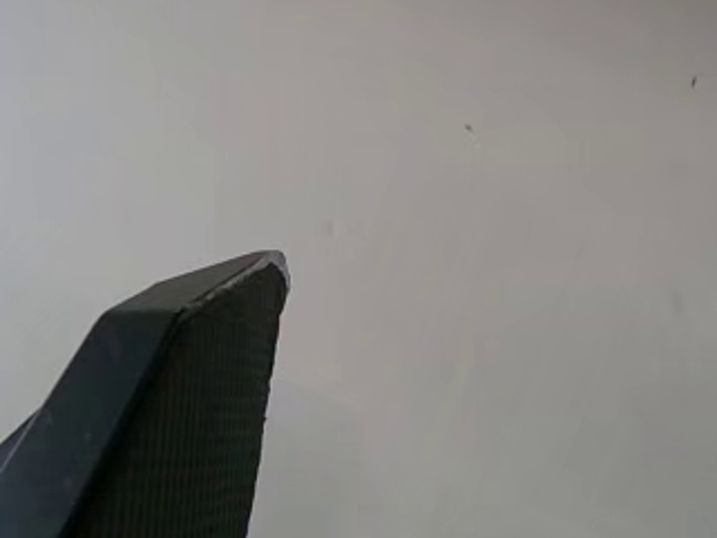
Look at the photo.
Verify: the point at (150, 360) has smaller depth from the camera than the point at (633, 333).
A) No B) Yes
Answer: B
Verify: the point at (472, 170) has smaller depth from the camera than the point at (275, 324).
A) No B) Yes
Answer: A
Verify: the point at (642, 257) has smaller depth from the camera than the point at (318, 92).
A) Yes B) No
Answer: A
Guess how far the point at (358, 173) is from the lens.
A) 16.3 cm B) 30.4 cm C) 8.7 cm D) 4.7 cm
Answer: A
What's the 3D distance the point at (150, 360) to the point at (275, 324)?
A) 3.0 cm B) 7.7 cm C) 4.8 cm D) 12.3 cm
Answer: A
